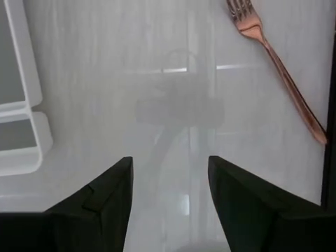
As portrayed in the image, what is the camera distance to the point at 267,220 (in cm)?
6.3

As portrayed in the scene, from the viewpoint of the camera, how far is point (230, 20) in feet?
0.794

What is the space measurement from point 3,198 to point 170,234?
0.736 ft

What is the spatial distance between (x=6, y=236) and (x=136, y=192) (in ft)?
0.819

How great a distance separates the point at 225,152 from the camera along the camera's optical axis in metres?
0.264

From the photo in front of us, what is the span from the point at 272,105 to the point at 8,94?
0.302 m

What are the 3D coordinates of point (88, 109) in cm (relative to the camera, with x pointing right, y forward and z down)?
(-9.4, 25.9, -1.9)

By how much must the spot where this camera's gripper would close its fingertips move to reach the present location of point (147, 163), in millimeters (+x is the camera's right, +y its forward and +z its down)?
(-25, 159, 25)

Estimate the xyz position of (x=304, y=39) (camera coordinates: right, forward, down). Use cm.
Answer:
(13.9, 24.4, -8.9)

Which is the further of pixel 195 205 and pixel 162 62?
pixel 195 205

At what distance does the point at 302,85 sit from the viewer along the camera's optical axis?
0.251m

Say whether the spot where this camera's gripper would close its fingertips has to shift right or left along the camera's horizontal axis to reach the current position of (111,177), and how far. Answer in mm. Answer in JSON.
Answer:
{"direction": "left", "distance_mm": 21}

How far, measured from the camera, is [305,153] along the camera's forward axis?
0.263m

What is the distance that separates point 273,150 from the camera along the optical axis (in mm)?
263

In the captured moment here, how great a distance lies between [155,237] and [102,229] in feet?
0.819

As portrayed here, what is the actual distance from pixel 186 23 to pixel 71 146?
0.632 feet

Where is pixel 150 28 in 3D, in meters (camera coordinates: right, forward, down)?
(-0.019, 0.244, -0.105)

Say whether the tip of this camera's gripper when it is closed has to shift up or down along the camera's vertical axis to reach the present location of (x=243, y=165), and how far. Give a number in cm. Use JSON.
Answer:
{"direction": "down", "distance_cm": 2.6}

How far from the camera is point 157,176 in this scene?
0.888 feet

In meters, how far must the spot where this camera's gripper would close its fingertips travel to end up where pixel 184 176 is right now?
0.166

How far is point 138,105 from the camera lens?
25.8cm

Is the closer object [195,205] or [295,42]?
[295,42]

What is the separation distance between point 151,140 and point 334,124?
0.638ft

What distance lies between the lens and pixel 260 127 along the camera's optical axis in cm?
25.9
